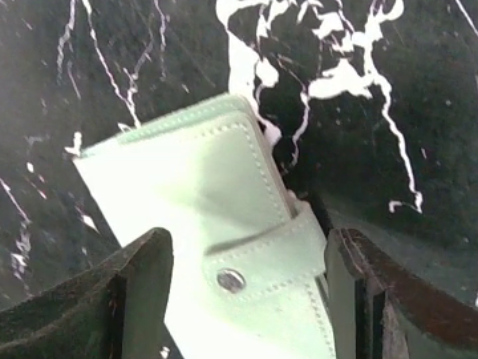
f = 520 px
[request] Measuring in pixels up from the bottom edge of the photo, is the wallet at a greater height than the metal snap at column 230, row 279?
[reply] yes
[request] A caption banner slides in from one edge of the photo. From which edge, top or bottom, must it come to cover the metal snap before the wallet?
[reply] bottom
